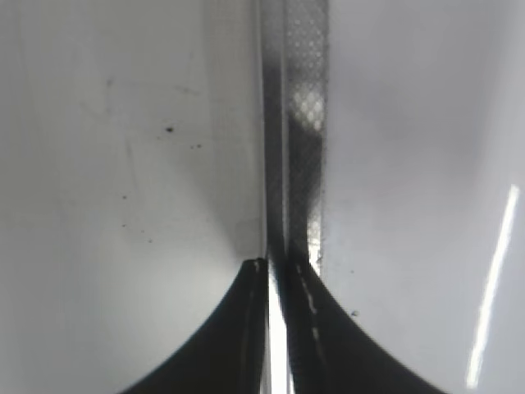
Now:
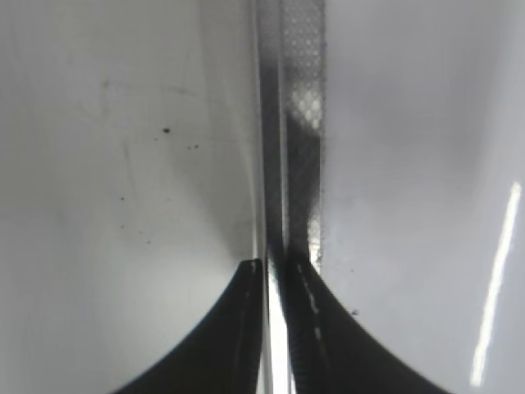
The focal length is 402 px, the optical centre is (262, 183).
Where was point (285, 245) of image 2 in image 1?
[286, 246]
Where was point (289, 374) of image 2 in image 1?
[288, 374]
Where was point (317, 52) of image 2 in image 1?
[319, 54]
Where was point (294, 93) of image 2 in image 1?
[297, 94]
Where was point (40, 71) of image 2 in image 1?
[44, 69]
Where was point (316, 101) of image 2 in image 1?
[318, 102]
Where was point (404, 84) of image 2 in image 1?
[406, 87]
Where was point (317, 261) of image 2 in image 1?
[318, 262]
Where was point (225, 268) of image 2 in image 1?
[227, 268]
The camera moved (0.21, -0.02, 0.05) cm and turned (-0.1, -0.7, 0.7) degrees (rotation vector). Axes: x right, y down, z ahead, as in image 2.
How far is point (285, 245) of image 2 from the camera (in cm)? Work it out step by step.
Same point in image 1: (286, 246)
Lens distortion: small
With the camera's turn undone = (286, 246) rotated by (0.1, 0.7, -0.7) degrees = (292, 245)
Disparity in x = 292 − 285 = 7 px, too small to triangulate
Estimated depth ≈ 12.5 cm
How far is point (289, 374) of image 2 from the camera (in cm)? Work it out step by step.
Same point in image 1: (288, 374)
Lens distortion: small
With the camera's turn undone = (288, 374) rotated by (0.1, 0.7, -0.7) degrees = (295, 373)
Disparity in x = 295 − 289 = 6 px, too small to triangulate
Estimated depth ≈ 14.1 cm
